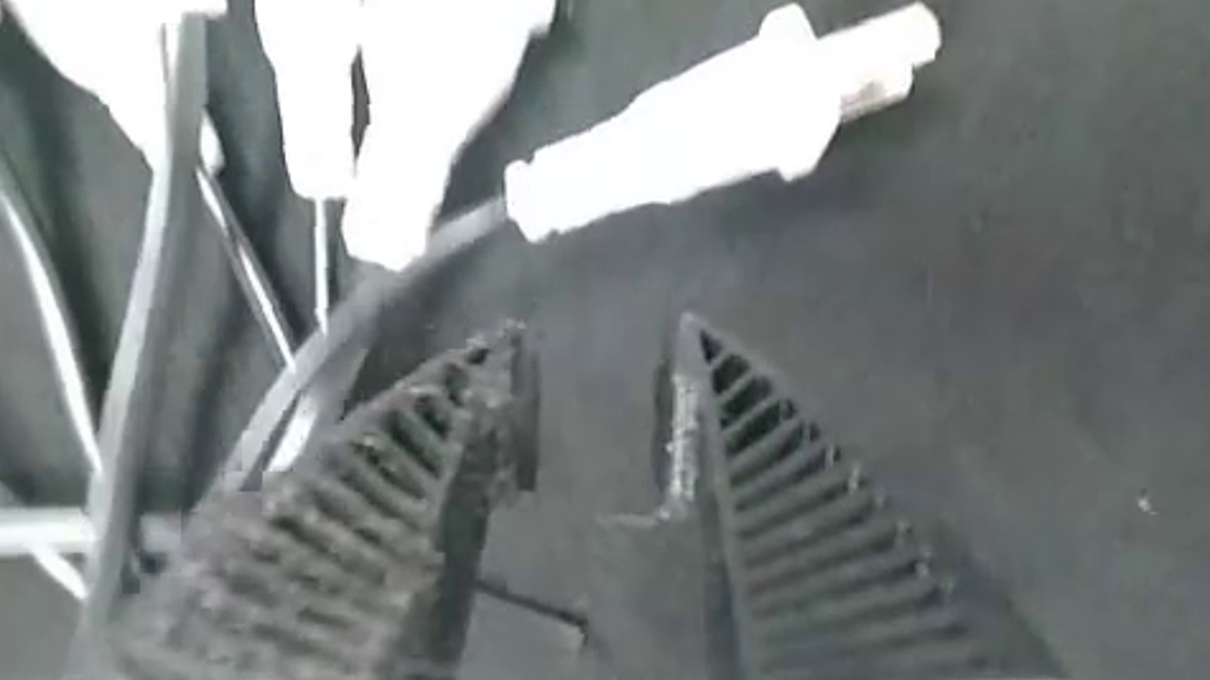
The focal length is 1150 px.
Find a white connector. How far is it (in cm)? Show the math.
Location: (762, 105)
Edge pixels: (693, 67), (757, 174)
Size in the image = sqrt((757 - 693)**2 + (174 - 67)**2) = 125 px
Actual size ~ 1.6 cm
Distance from the camera = focal length * actual size / size in the image = 1150 * 1.6 / 125 = 14.7 cm
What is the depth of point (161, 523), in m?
0.169
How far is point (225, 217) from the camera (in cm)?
16.1
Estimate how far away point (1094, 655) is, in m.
0.162
